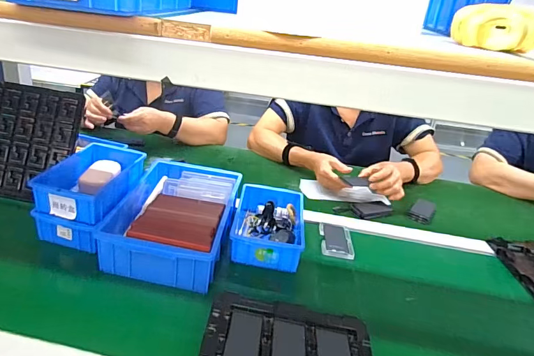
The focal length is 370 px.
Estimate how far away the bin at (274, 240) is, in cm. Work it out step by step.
Edge pixels: (266, 186), (267, 269)
Physical size ~ 17.0 cm
Apparent size = sqrt((267 - 266)**2 + (269 - 186)**2) = 83 px
Depth = focal length * physical size / apparent size = 370 * 17.0 / 83 = 75.8 cm
